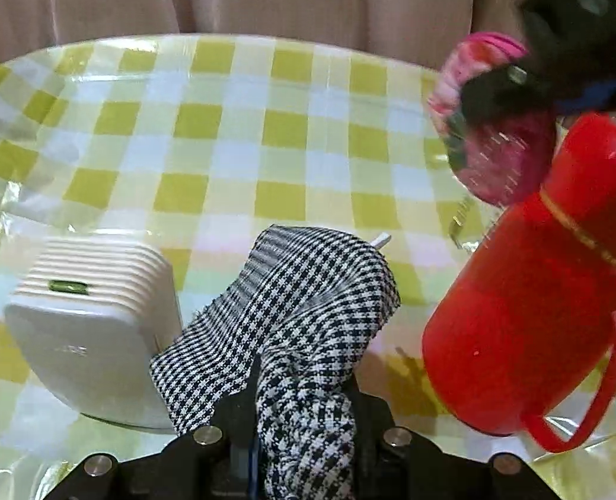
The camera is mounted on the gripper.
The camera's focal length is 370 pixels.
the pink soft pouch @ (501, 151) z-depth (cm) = 11.5
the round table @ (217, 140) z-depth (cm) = 42.4
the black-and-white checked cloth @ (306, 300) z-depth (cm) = 12.1
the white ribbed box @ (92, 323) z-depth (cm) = 12.8
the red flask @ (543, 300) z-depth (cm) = 17.2
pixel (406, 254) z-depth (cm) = 38.0
